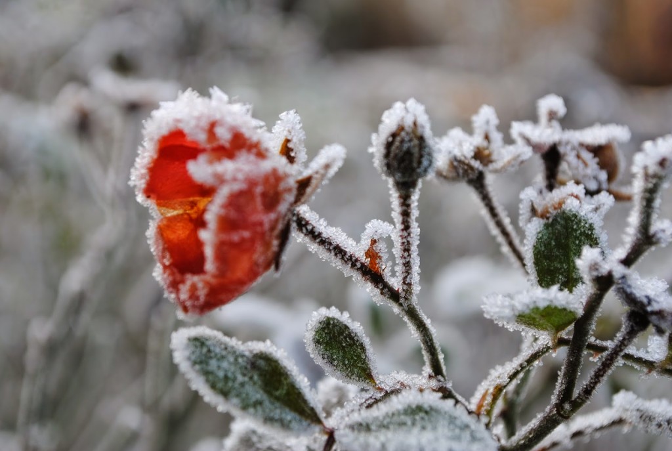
1. what is distance between the thorny stem near (381, 287) and the flower bud near (403, 145)
Give it in mm. Roughly is fine.
23
2. The flower bud near (403, 145), length end to end in mm? Roughly is fine.
15
3. camera to the flower bud near (403, 145) distance pls
Give it in mm. Roughly is fine.
151
4. I need the width of the flower bud near (403, 145). Give it in mm. Roughly is fine.
10
